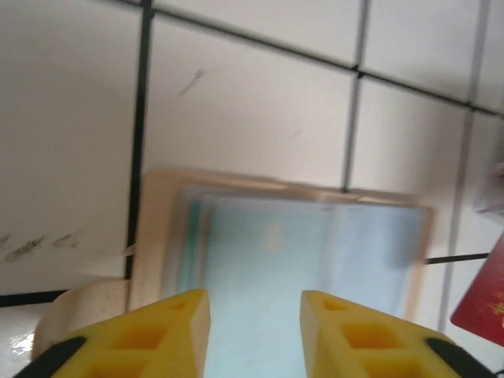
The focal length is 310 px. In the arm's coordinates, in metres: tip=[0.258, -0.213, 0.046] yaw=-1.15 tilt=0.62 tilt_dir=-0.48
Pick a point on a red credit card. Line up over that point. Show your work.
Red credit card: at (478, 314)
Where the gripper would land: (215, 272)
Error right in the image ≈ 0.110 m
Error up in the image ≈ -0.026 m
Image right, in the arm's axes = (cos(yaw), sin(yaw)) = (cos(-1.15), sin(-1.15)) = (0.408, -0.913)
Image up, in the arm's axes = (-sin(yaw), cos(yaw)) = (0.913, 0.408)
Move = error right × image right + error up × image up = 0.110 × (0.408, -0.913) + (-0.026) × (0.913, 0.408) = (0.021, -0.111) m
Target = tip + move = (0.258, -0.213) + (0.021, -0.111) = (0.279, -0.324) m
Distance to move = √(0.021² + (-0.111)²) = 0.113 m
Lined up before moving (within 0.02 m)? 0.113 ≥ 0.02, so no
